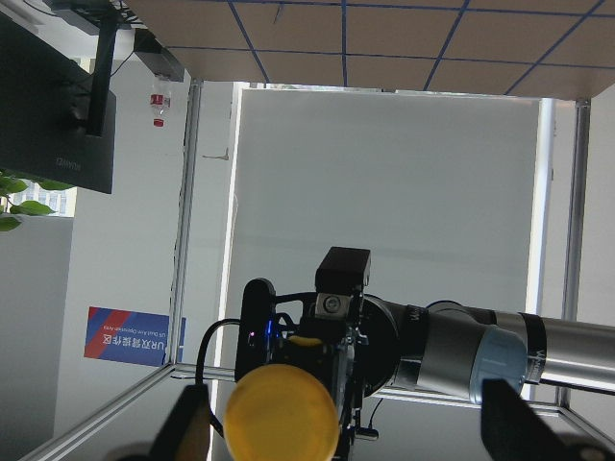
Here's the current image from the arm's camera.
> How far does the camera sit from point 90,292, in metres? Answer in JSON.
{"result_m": 2.560}
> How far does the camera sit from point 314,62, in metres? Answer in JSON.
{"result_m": 1.212}
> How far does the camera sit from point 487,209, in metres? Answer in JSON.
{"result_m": 2.454}
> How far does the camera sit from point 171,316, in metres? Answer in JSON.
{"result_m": 1.368}
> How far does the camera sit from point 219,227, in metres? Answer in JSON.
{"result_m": 2.566}
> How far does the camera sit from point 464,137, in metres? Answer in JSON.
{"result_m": 2.473}
